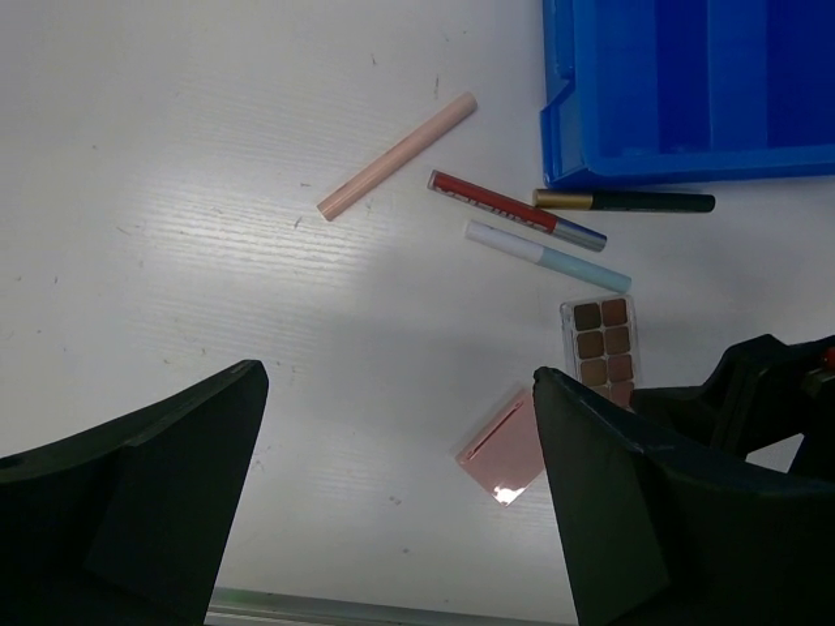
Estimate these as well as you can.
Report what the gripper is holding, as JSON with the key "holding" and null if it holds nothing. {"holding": null}
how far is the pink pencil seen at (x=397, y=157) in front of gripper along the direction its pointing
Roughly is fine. Estimated 225 millimetres.
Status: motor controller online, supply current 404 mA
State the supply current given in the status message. The supply current is 404 mA.
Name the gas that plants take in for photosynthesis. Carbon dioxide
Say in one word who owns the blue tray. Unknown
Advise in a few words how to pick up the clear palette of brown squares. Grip gently by opposite edges, keeping it level.
